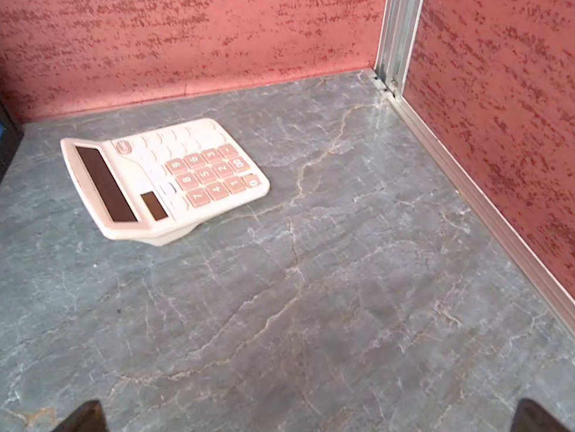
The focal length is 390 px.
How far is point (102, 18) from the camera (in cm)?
39.9
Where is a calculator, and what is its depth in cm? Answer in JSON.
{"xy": [161, 179], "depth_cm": 33.9}
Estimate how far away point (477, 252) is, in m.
0.337
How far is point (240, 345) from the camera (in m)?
0.274
